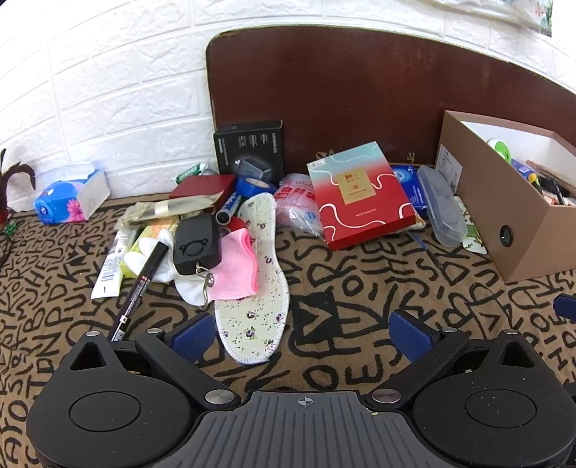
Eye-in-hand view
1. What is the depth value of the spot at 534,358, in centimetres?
5.9 centimetres.
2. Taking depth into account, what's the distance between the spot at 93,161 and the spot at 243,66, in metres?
0.345 metres.
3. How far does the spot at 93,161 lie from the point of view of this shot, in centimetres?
45.4 centimetres.
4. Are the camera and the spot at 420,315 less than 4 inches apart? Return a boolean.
False
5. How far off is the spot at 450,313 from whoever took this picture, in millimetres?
242 millimetres.
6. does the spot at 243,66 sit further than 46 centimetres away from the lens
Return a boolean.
False
